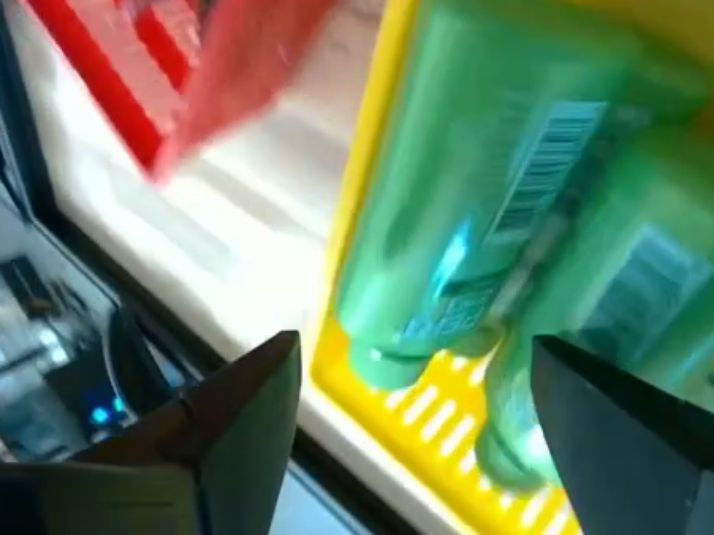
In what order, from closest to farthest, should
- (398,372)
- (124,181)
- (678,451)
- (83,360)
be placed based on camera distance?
(678,451) → (398,372) → (124,181) → (83,360)

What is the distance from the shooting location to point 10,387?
342.3cm

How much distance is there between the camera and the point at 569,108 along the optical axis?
7.9 cm

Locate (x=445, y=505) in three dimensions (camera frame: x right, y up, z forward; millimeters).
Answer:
(23, -63, 133)

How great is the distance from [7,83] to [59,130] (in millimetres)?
56

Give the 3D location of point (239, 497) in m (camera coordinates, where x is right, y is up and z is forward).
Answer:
(-0.015, -0.030, 0.066)

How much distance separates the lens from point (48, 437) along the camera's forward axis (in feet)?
9.831

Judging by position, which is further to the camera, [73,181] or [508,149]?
[73,181]

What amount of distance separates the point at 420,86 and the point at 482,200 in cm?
2.2

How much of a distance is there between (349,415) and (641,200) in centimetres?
9.7

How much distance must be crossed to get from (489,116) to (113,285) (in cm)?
33.7

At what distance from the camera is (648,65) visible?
8.2cm

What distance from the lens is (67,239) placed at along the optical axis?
38.8 centimetres

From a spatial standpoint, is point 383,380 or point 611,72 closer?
point 611,72

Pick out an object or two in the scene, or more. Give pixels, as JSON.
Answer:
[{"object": "yellow basket", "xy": [375, 396]}]

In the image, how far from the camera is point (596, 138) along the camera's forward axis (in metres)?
0.087

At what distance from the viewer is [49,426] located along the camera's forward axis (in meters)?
3.030

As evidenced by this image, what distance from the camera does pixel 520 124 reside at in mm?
79
